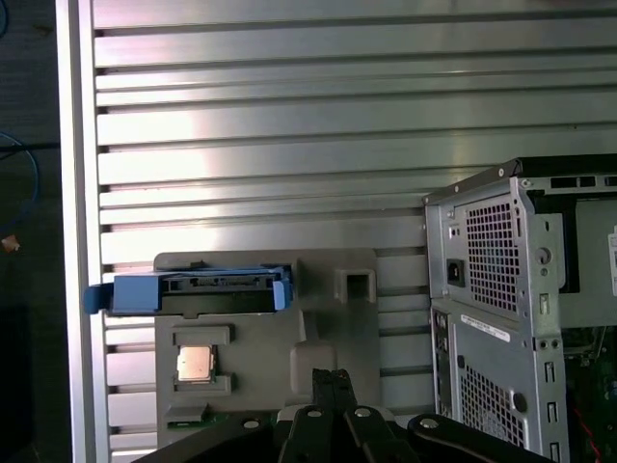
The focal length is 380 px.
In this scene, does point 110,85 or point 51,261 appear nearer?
point 110,85

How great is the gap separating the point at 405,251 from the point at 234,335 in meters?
0.188

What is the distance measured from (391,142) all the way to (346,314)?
17.9 cm

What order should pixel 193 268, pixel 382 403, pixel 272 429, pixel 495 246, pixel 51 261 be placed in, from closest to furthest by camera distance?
pixel 272 429
pixel 495 246
pixel 193 268
pixel 382 403
pixel 51 261

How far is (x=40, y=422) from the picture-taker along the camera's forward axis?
1.150 meters

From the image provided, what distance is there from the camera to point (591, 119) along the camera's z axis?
39.3 centimetres

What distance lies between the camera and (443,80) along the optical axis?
38.9cm

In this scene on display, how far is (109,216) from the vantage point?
0.377 meters

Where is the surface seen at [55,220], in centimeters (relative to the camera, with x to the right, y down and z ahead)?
(-79.1, -4.7, 117.9)

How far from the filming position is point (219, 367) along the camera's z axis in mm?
366

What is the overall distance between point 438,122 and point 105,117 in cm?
33.7

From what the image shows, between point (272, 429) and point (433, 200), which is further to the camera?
point (433, 200)

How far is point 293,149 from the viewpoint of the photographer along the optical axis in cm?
38.2

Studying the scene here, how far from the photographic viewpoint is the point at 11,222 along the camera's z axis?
117.6cm

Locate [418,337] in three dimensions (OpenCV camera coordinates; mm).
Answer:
(110, 101, 379)

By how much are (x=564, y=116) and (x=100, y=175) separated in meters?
0.478

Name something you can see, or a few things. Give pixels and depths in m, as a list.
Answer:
- disk [198, 292]: 0.223 m

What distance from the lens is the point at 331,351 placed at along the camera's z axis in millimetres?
234
